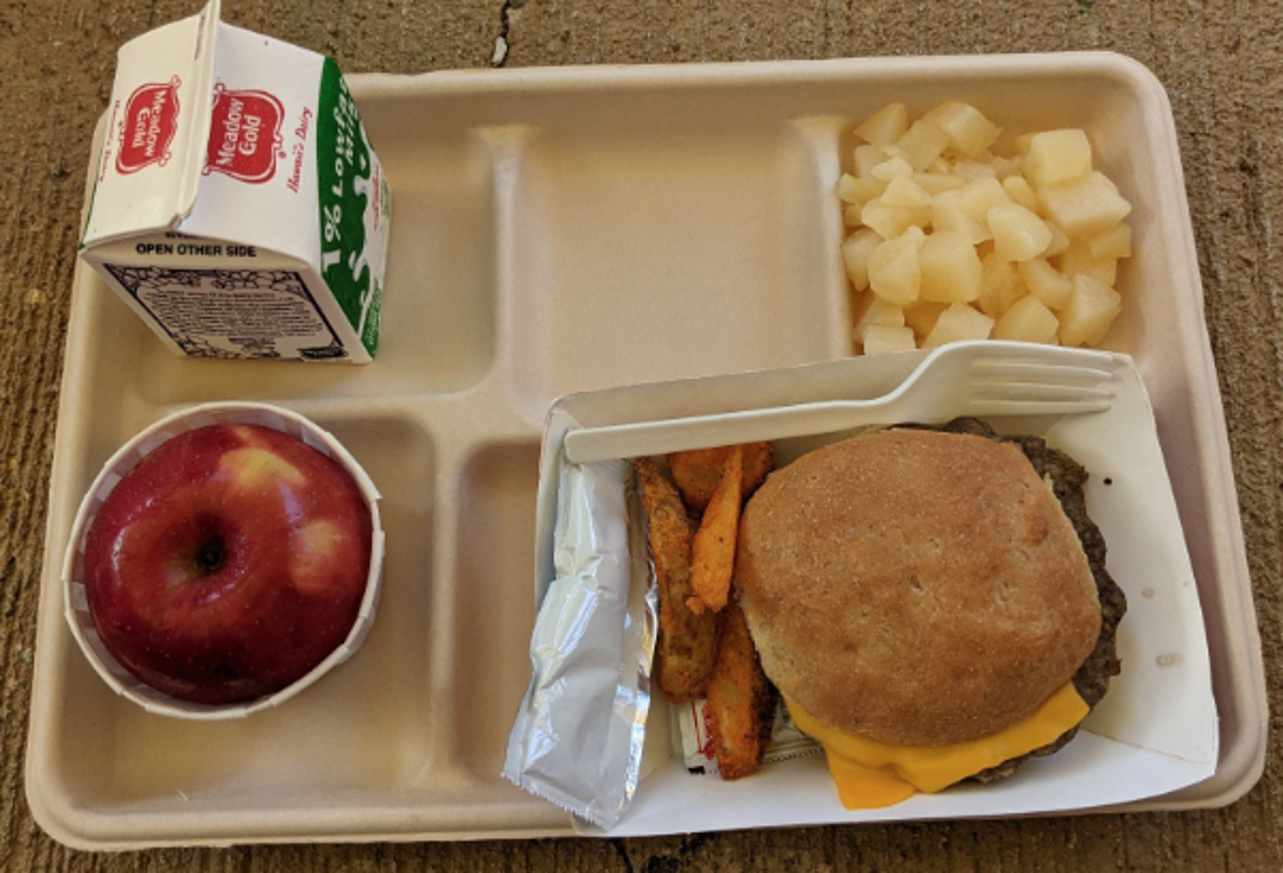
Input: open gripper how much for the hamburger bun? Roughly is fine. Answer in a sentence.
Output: The real width of the hamburger bun is roughly 4 inches.
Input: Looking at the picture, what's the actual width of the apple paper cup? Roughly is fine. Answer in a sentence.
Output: The physical width of the apple paper cup comes out to 3 inches.
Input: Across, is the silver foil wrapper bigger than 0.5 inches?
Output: Yep
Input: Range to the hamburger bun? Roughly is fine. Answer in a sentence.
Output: Looking through the camera, the hamburger bun is about 15 inches away.
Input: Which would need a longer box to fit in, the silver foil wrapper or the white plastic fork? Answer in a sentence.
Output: Between the silver foil wrapper and the white plastic fork, the physically larger object is the white plastic fork.
